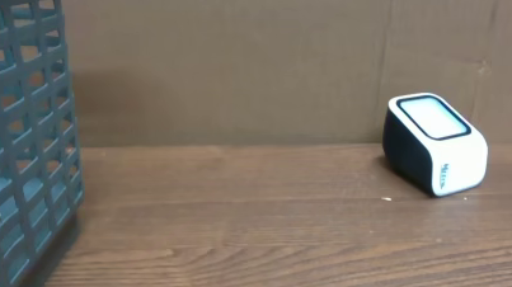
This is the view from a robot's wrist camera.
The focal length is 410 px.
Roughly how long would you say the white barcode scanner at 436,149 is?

144 millimeters

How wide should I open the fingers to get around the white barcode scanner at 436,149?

99 millimeters

